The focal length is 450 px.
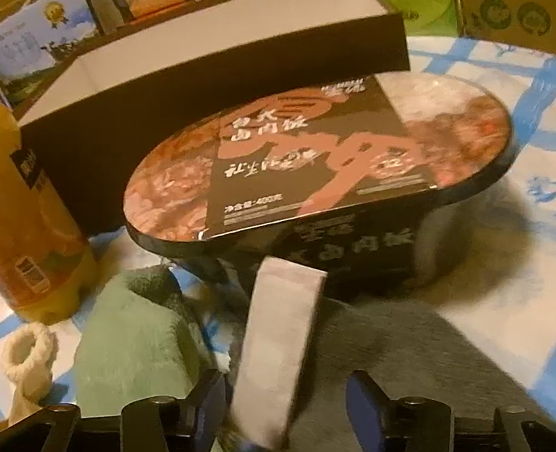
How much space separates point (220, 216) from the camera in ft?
0.658

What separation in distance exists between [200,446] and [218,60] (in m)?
0.254

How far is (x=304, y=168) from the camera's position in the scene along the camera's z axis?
0.692 ft

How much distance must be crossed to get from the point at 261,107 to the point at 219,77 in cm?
4.2

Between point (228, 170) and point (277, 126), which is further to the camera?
point (277, 126)

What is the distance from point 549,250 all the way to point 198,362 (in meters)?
0.211

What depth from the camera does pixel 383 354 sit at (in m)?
0.194

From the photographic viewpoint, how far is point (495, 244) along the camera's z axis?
25.5 cm

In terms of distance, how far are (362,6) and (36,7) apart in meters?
0.679

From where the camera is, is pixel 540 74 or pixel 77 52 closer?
pixel 540 74

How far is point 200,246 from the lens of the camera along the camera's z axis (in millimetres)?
196

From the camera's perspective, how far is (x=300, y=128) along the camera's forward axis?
0.799ft

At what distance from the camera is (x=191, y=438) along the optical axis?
0.289 ft

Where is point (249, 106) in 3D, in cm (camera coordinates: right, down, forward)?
(-1.8, -7.7, 28.4)

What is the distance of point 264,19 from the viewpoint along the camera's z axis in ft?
1.622

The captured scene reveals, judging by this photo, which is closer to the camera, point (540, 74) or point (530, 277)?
point (530, 277)

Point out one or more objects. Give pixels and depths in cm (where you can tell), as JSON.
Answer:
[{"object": "black instant rice bowl", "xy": [316, 168], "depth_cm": 20.9}, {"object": "flat white packet", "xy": [280, 332], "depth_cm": 19.3}, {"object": "dark box", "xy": [225, 35], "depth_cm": 50.5}, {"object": "cream ring", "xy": [28, 350]}, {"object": "grey towel", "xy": [413, 368], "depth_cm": 18.3}, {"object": "green towel", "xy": [128, 338], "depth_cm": 18.6}]

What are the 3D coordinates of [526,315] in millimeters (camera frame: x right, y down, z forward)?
(133, 45, 213)
